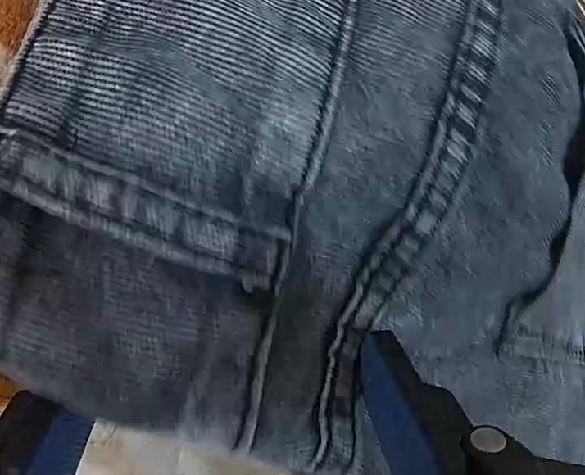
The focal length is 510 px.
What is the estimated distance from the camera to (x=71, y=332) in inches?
3.33

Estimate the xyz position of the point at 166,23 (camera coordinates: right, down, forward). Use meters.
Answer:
(-0.024, -0.042, 0.091)

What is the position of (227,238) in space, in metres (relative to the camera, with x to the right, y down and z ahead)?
(-0.013, 0.000, 0.099)

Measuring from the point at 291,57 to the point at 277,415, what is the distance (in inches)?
3.13

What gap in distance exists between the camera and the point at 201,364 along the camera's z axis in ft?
0.325

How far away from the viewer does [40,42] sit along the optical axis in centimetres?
8.3

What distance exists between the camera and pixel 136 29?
89 mm

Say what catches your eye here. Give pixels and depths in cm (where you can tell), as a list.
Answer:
- jeans (342, 133): 11.1 cm
- back pocket (579, 248)

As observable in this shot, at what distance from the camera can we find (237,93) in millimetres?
98

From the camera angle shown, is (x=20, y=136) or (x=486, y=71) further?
(x=486, y=71)

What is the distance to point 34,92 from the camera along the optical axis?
0.081 metres

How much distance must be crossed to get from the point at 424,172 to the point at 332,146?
0.026 metres

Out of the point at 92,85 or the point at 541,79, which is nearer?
the point at 92,85

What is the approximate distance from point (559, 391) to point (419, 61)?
15.1 cm

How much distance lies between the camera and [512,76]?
0.131 metres

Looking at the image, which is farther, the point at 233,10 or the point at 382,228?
the point at 382,228

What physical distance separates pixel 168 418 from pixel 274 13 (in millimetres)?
89

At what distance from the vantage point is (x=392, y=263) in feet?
0.397
